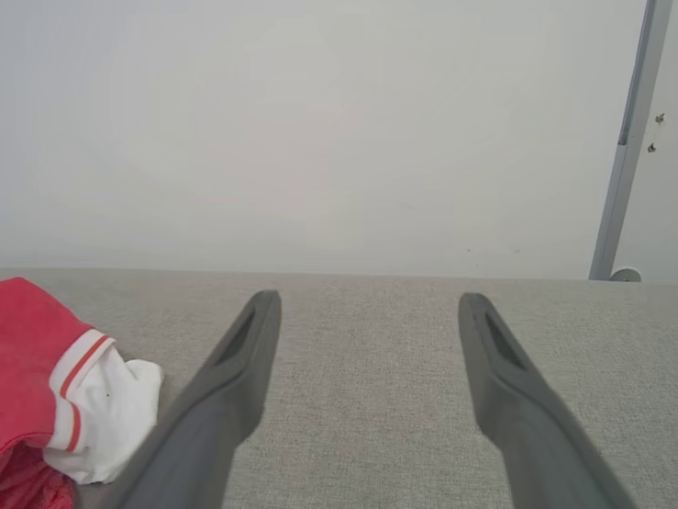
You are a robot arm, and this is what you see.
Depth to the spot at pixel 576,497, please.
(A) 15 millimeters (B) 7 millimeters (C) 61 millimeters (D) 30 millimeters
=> C
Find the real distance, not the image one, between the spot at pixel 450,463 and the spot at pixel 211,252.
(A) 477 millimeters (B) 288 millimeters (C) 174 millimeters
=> A
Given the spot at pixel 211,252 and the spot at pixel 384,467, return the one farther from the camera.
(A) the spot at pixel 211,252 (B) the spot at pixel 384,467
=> A
